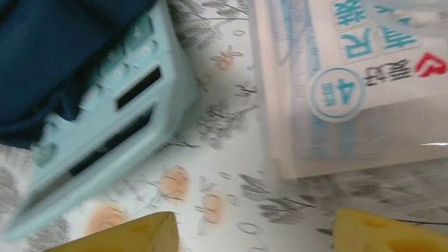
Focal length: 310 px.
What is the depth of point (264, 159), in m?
0.139
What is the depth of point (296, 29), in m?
0.146
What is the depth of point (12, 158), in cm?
23.9
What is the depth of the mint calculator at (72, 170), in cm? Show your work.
Real size ≈ 12.8 cm
Endpoints: (14, 239), (179, 44)
Size in the image = √((179 - 14)² + (239 - 44)²) = 255 px
Distance from the camera = focal length × real size / size in the image = 310 × 12.8 / 255 = 15.6 cm
